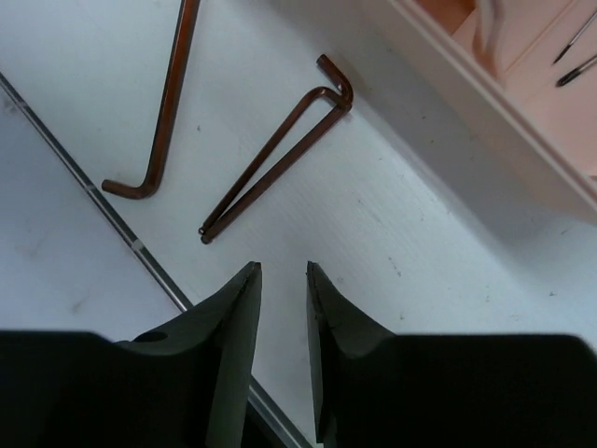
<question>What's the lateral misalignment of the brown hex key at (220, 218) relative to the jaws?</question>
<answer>Left: 0.05m.</answer>
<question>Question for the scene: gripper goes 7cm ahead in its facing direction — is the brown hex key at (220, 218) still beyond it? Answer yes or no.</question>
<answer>Yes.</answer>
